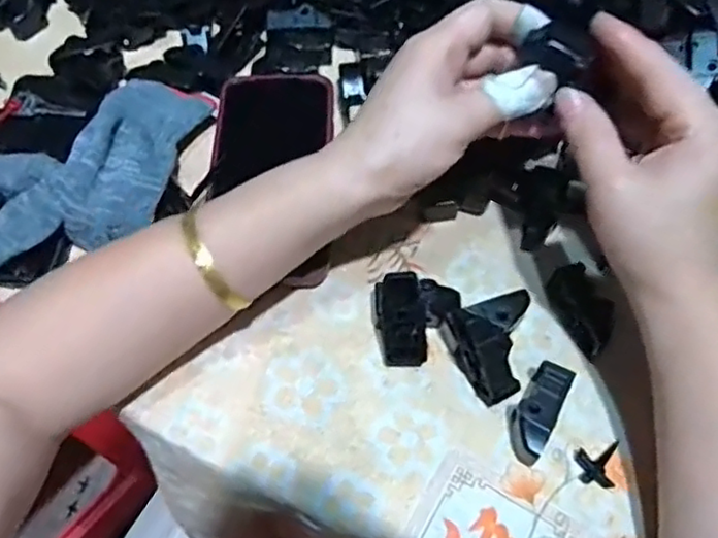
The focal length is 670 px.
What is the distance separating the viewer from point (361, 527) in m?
0.331

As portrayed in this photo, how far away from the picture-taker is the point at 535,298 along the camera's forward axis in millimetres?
391

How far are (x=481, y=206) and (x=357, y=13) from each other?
0.580 feet

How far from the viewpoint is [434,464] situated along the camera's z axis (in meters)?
0.343

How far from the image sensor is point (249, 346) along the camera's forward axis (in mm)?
373

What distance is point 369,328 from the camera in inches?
15.04

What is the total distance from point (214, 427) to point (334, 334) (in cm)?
8.4

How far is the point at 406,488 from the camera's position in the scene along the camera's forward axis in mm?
338

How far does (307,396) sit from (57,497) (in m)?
0.945

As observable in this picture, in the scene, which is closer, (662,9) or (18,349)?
(18,349)

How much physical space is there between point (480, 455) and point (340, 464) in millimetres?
71

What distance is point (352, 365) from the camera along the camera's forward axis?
37.1cm

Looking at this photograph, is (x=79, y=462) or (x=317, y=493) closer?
(x=317, y=493)

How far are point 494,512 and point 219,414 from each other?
149mm

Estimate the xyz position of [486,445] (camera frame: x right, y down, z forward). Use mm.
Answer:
(65, 91, 348)

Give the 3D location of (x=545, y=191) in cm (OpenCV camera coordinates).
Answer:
(11.2, -4.7, 41.4)

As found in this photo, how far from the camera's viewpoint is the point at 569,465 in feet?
1.133

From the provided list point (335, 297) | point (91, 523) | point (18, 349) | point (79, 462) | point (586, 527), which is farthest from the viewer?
point (79, 462)

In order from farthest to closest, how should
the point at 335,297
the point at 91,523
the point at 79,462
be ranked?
the point at 79,462
the point at 91,523
the point at 335,297

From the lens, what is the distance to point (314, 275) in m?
0.384

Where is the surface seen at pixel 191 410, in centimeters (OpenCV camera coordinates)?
(-9.0, 7.6, 35.4)

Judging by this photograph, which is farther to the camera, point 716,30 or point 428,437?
point 716,30

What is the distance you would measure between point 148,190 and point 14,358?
0.129m
